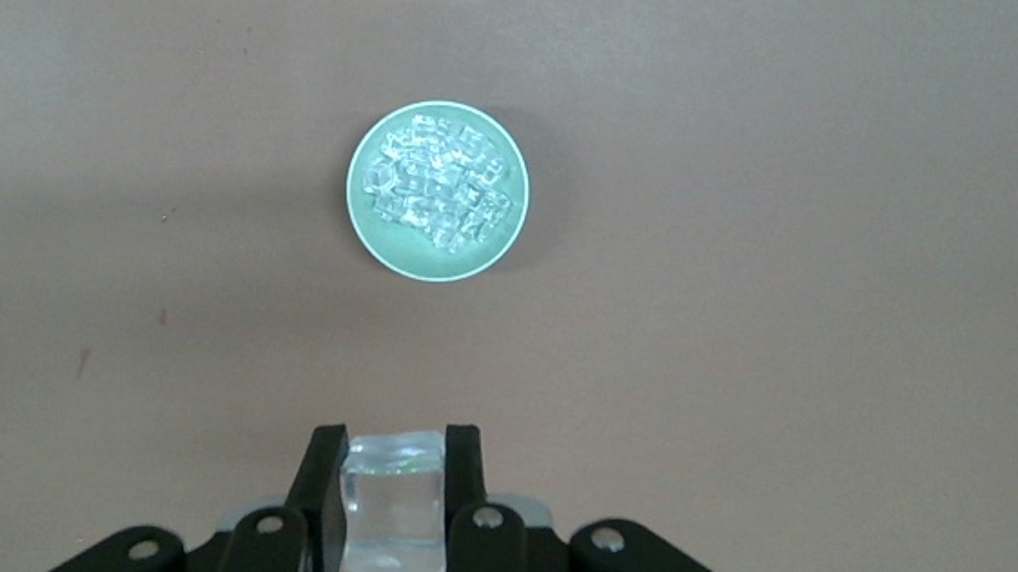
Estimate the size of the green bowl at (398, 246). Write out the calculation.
Physical size ≈ 13.6 cm
Edge pixels: (347, 191), (528, 191)
Size in the image = 528 − 347 = 181 px
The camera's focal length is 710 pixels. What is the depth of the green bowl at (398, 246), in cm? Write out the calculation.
Depth = focal length × physical size ÷ size in the image = 710 × 13.6 ÷ 181 = 53.3 cm
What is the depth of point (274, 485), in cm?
61.6
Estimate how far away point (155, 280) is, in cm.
58.7
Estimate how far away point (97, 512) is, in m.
0.623
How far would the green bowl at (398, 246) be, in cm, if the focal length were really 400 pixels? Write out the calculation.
Depth = focal length × physical size ÷ size in the image = 400 × 13.6 ÷ 181 = 30.1 cm
